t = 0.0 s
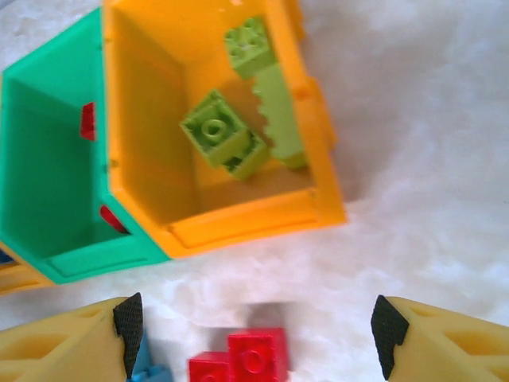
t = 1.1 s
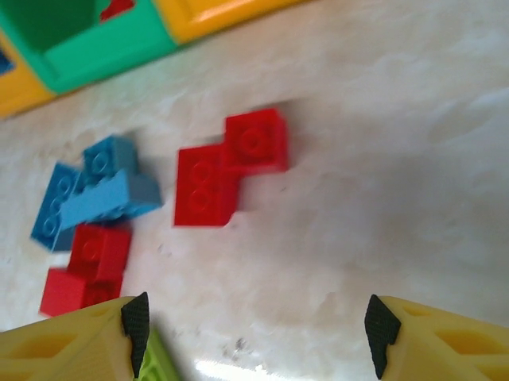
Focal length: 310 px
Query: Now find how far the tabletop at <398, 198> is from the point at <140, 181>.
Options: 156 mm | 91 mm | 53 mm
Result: 156 mm
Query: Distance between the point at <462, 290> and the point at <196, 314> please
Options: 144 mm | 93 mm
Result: 144 mm
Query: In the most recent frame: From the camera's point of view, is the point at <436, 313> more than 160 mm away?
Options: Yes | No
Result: No
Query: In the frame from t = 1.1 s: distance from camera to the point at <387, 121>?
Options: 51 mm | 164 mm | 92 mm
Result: 164 mm
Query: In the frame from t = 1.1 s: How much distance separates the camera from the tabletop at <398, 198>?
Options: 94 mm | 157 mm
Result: 157 mm
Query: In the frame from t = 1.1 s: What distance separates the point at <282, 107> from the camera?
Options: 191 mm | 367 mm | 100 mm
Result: 191 mm
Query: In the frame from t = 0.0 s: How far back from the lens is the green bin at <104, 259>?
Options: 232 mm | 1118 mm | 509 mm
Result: 232 mm
